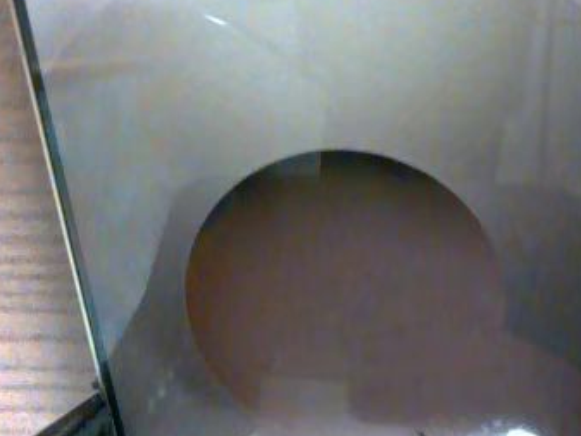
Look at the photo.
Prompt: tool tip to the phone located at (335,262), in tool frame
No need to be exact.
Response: 1 centimeter left, 3 centimeters up and 0 centimeters forward

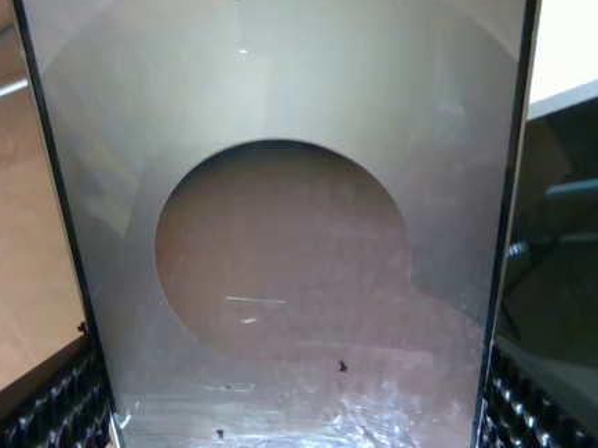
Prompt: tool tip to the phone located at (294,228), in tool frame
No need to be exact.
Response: 0 centimeters left, 3 centimeters up and 0 centimeters back

